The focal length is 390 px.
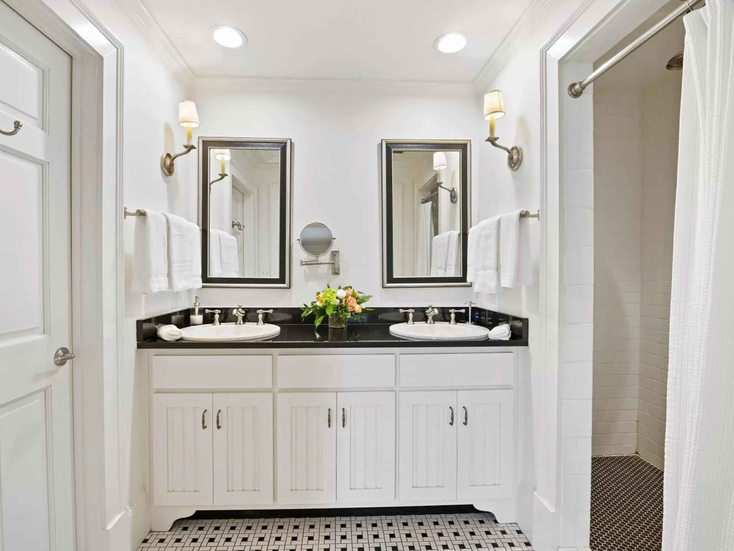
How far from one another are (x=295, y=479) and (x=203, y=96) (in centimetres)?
222

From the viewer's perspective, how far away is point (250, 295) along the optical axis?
2400 mm

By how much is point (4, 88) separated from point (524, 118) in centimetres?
198

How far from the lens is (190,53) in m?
2.08

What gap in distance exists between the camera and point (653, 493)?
83.5 inches

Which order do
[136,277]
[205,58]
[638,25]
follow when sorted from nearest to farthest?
[638,25], [136,277], [205,58]

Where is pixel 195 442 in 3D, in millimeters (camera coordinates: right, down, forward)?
(-805, 782, 1808)

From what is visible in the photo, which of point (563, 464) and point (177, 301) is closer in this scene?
point (563, 464)

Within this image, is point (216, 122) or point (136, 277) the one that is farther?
point (216, 122)

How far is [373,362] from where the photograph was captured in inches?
73.6

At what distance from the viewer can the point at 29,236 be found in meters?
1.27

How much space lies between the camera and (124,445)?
5.37ft

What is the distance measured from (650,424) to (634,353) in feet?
1.40

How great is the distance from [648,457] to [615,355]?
0.65 metres

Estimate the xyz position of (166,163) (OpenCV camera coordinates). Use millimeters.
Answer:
(-1041, -577, 1997)

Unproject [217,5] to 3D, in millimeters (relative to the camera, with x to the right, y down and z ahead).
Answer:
(-662, -1191, 1710)

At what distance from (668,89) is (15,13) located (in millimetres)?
3054

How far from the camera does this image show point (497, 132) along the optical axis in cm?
220

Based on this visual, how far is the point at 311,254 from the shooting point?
2.42 metres

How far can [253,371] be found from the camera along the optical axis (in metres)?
1.82

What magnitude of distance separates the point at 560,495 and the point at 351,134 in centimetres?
215

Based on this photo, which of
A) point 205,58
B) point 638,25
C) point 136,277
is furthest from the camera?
point 205,58

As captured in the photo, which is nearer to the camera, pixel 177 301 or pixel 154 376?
pixel 154 376
